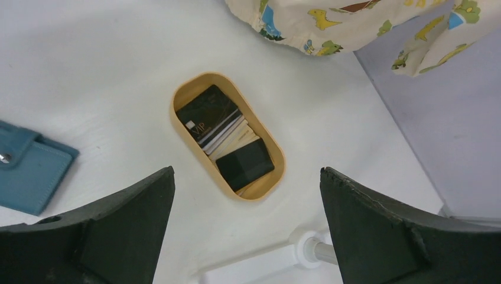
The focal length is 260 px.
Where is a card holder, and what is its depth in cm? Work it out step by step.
Position in the image: (37, 159)
Opposite edges: (17, 210), (40, 134)
Span in the image = sqrt((40 - 17)^2 + (210 - 134)^2) = 79 px
Actual span: about 8.2 cm
Depth = focal length * actual span / span in the image = 260 * 8.2 / 79 = 27.0 cm
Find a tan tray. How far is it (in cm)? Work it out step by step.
Position in the image: (256, 190)
Opposite edges: (186, 82), (268, 193)
Span in the image = sqrt((268 - 186)^2 + (193 - 82)^2) = 138 px
Actual span: about 19.0 cm
Depth = focal length * actual span / span in the image = 260 * 19.0 / 138 = 35.8 cm
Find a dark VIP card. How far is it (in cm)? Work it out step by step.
Position in the image: (207, 112)
Opposite edges: (187, 130), (229, 99)
Span in the image = sqrt((229 - 187)^2 + (130 - 99)^2) = 52 px
Actual span: about 7.9 cm
Depth = focal length * actual span / span in the image = 260 * 7.9 / 52 = 39.5 cm
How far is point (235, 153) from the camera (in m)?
0.369
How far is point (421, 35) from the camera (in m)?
0.383
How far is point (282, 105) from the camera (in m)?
0.448
